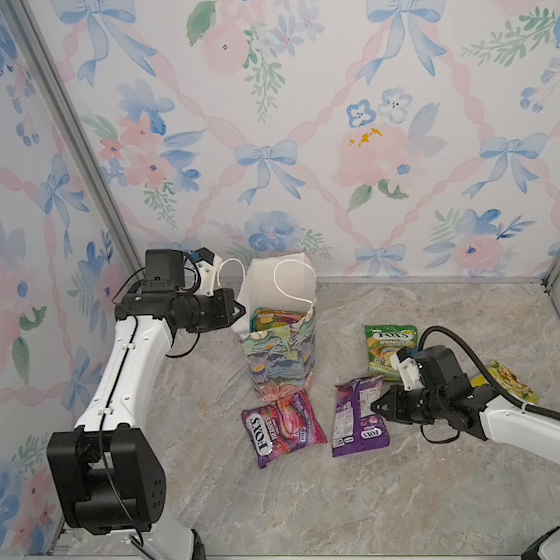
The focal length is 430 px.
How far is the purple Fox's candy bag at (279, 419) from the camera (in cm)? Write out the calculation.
True size ≈ 14.2 cm
Edge pixels: (248, 431), (310, 407)
Size in pixels = √((310 − 248)² + (431 − 407)²) = 66 px
Distance from the camera = focal length × true size ÷ size in pixels = 430 × 14.2 ÷ 66 = 92.5 cm
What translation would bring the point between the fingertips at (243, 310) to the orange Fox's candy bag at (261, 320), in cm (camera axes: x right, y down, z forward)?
1.8, 1.9, 13.1
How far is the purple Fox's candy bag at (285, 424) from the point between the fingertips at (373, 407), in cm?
19.2
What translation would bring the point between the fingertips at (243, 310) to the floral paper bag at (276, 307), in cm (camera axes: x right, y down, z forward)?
4.8, -1.2, 15.6
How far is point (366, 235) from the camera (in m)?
1.162
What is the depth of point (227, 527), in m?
0.819
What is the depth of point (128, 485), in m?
0.448
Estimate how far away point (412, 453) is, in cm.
91.3
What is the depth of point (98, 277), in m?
1.056
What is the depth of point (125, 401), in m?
0.480
